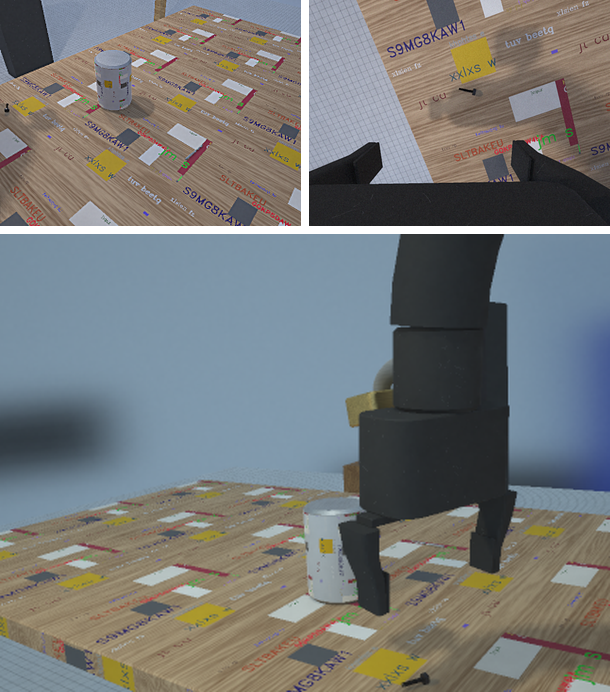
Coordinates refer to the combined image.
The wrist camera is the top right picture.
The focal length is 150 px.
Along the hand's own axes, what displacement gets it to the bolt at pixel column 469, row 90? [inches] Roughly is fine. right 1 in, up 2 in and forward 4 in
